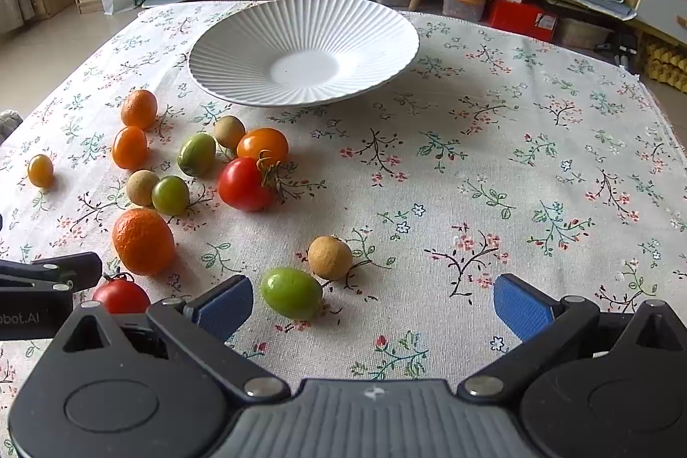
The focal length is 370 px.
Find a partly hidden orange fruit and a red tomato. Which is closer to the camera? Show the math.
Partly hidden orange fruit: pixel (143, 243), depth ≈ 18.2 cm
Red tomato: pixel (240, 188), depth ≈ 21.9 cm
Depths: 18.2 < 21.9
Closer to the camera: partly hidden orange fruit
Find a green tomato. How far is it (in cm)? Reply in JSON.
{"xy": [294, 294], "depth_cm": 18.5}
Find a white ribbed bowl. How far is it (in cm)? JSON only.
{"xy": [316, 47], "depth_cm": 35.8}
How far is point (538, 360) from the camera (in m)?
0.062
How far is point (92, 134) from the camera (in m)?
0.281
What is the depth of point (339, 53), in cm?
34.9
